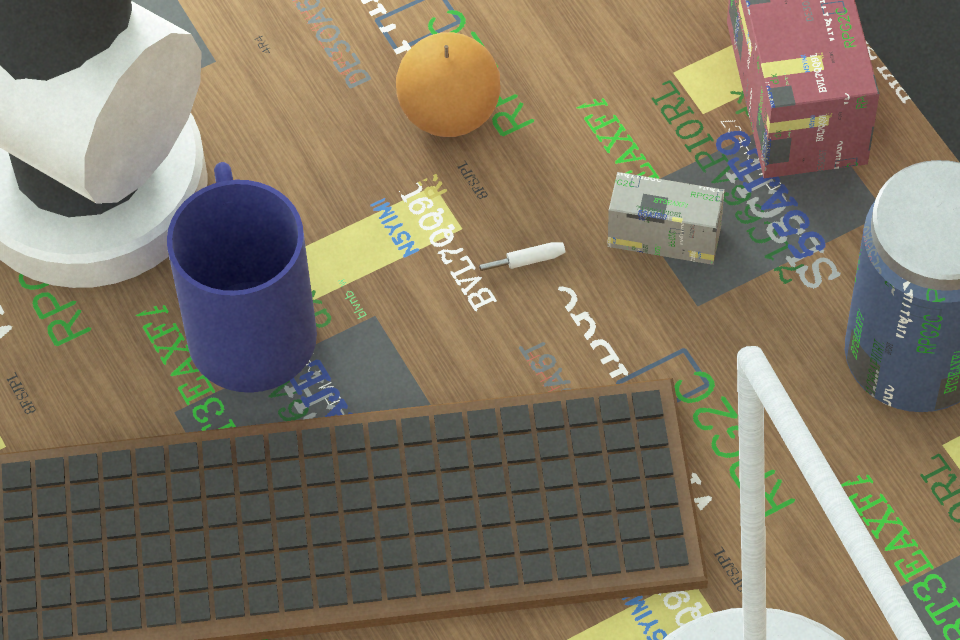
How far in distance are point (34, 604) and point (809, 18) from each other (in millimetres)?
568

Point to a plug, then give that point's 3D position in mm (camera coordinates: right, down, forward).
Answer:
(527, 256), at (28, -38, 1755)

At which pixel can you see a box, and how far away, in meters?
(665, 218), 1.728 meters

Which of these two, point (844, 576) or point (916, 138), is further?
point (916, 138)

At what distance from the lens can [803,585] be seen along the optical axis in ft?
5.419

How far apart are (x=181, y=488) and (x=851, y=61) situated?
464mm

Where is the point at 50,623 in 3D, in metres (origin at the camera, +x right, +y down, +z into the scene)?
(-0.236, 0.167, 1.631)

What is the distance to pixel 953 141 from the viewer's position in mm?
2729

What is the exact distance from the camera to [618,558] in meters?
1.644

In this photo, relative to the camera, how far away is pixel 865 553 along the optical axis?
1252 millimetres

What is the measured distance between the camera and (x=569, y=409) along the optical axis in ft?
5.553

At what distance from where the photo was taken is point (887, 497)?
167.9cm

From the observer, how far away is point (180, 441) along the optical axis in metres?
1.691

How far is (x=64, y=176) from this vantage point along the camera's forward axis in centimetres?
165.6

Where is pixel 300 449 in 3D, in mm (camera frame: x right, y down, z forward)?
(-102, 74, 1686)

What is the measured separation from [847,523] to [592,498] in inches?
16.05

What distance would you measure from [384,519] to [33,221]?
28.2 centimetres

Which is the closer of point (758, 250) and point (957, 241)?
point (957, 241)
